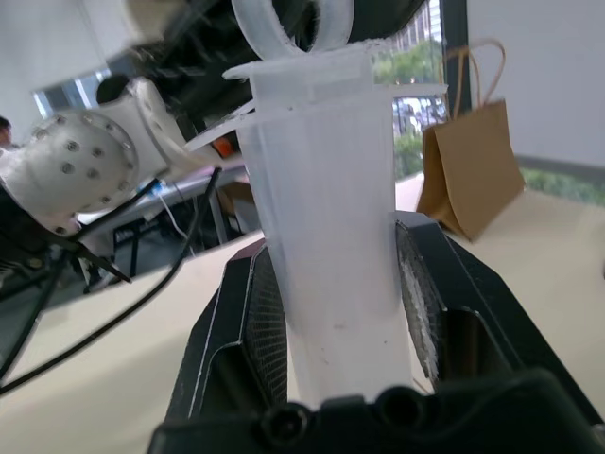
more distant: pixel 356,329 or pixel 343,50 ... Pixel 356,329.
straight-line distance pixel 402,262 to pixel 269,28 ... 6.1 cm.
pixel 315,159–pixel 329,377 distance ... 6.0 cm.
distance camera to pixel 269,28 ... 7.6 cm.
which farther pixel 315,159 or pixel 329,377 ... Pixel 329,377.
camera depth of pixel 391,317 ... 9.9 cm.
